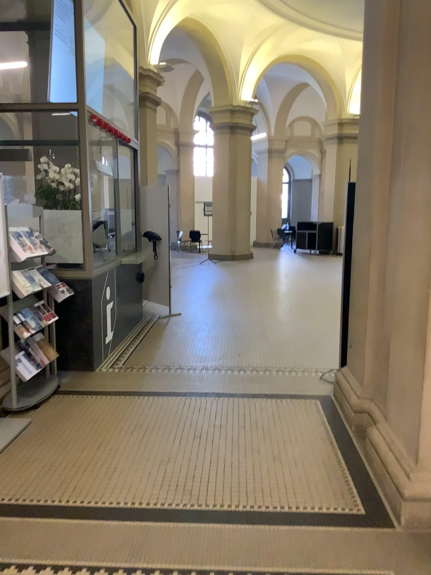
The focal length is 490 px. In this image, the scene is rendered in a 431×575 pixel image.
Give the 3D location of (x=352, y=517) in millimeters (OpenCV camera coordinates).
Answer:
(701, 1181, 2514)

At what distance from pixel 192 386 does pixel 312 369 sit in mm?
1199

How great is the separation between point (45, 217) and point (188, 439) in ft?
8.48

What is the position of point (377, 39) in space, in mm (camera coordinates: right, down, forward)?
(1067, -1631, 3197)

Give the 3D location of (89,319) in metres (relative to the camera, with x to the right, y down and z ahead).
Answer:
(-1.23, 0.31, 4.73)

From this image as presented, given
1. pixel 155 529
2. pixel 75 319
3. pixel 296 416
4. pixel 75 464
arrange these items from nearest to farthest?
pixel 155 529
pixel 75 464
pixel 296 416
pixel 75 319

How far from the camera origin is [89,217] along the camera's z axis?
4.65m

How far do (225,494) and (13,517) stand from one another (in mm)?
1114

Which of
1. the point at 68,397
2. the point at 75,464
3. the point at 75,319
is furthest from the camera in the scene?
the point at 75,319

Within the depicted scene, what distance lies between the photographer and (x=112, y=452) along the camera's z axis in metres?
3.17

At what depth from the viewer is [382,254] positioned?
297 cm

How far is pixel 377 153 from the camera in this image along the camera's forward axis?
3.14 meters

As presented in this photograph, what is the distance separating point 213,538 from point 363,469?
3.64 feet

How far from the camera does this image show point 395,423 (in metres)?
2.71

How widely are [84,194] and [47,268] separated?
773 millimetres

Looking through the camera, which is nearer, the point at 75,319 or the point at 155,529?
the point at 155,529

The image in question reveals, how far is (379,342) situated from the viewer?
302 cm

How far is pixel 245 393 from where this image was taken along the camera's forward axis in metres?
4.22

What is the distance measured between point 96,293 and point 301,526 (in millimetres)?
3004

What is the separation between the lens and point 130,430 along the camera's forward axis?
3519 millimetres

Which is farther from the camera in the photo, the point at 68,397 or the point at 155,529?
the point at 68,397

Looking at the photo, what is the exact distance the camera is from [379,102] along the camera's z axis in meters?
3.16
